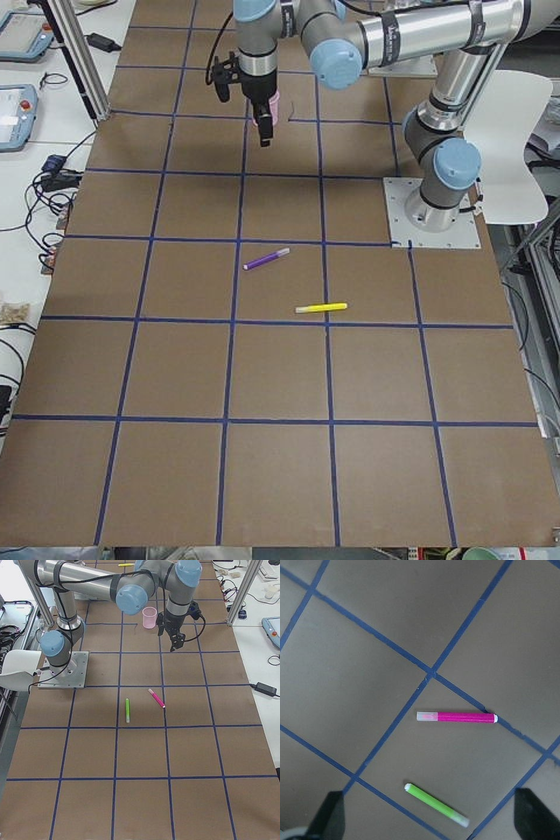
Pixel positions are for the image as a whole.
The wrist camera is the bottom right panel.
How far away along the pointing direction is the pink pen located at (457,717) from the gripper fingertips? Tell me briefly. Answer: 12.0 inches.
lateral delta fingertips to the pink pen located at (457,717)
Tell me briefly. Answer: My estimate is 2.8 inches to the right.
